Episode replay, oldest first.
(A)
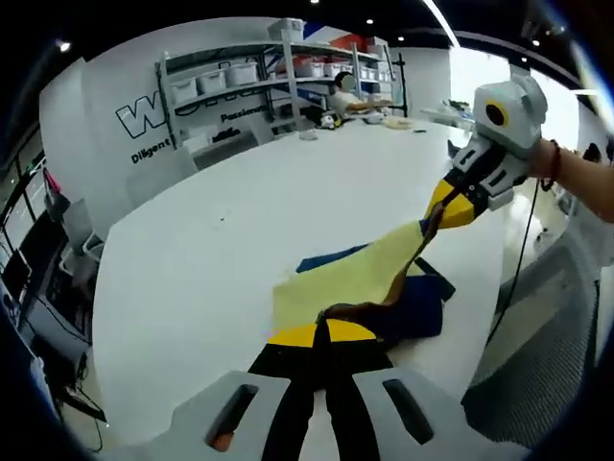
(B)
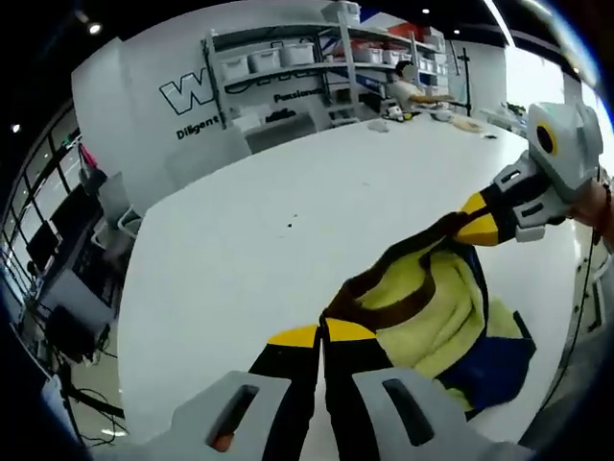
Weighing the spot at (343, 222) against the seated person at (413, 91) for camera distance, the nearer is the spot at (343, 222).
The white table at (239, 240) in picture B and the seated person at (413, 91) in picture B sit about 2396 mm from each other.
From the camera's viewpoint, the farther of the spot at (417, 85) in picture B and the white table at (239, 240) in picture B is the spot at (417, 85) in picture B.
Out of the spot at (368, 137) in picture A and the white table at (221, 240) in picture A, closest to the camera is the white table at (221, 240) in picture A.
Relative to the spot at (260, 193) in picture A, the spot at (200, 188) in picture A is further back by 126 mm.
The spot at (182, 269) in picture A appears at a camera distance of 361 mm.
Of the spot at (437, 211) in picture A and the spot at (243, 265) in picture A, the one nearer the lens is the spot at (437, 211) in picture A.
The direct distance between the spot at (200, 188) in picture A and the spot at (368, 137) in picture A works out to 850 mm.
